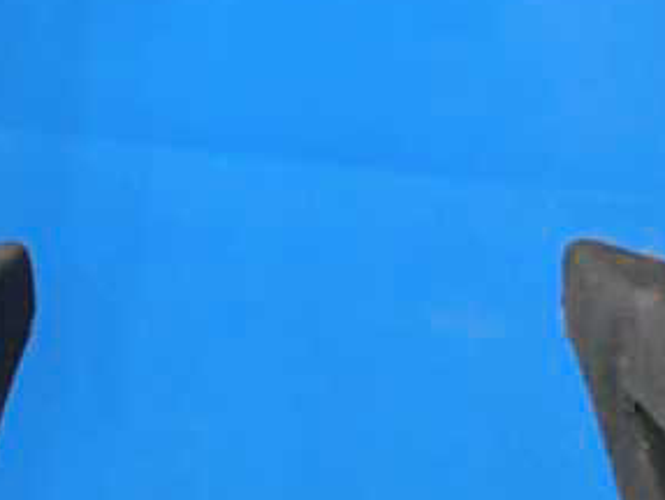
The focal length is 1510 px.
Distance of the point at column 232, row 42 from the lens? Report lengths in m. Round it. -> 0.58 m.
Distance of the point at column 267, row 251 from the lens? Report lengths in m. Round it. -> 0.52 m.
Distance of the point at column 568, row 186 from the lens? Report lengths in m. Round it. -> 0.54 m.
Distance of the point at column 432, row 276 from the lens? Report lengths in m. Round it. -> 0.51 m.
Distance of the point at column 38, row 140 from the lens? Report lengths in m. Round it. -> 0.54 m.
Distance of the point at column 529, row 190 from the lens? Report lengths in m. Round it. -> 0.54 m.
